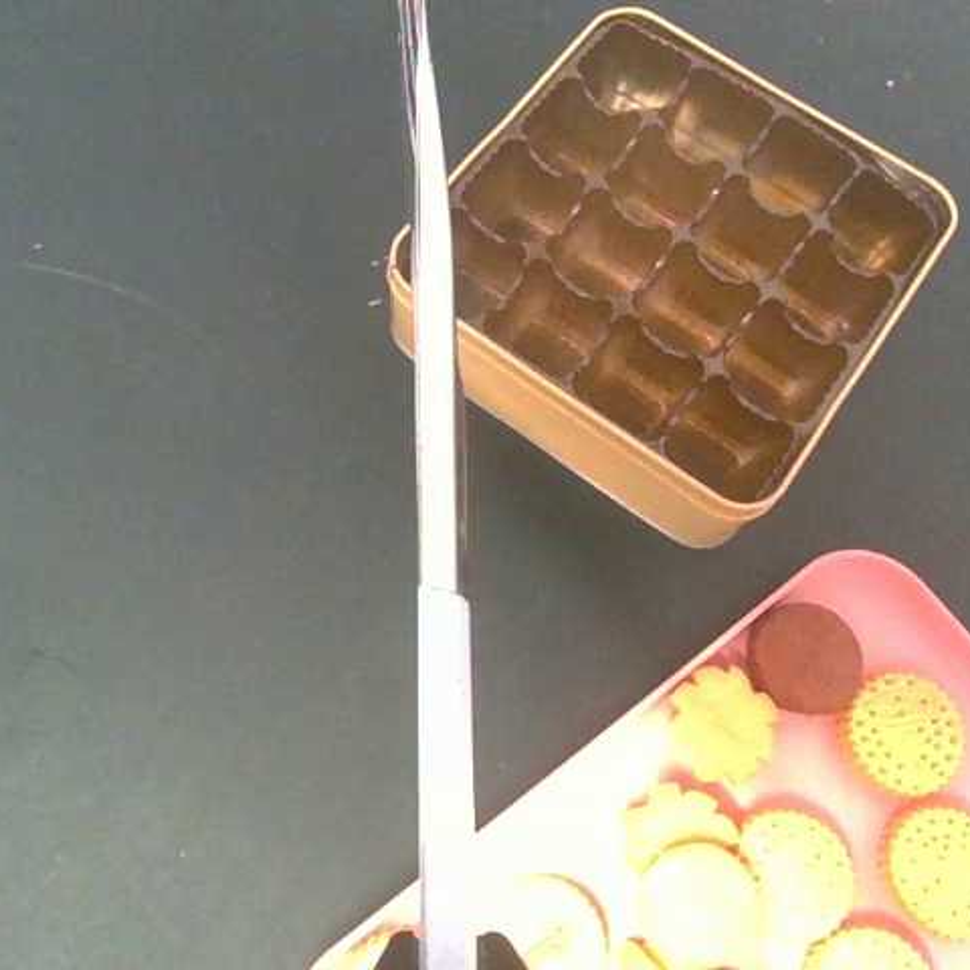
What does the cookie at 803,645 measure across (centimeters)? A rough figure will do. 5 cm
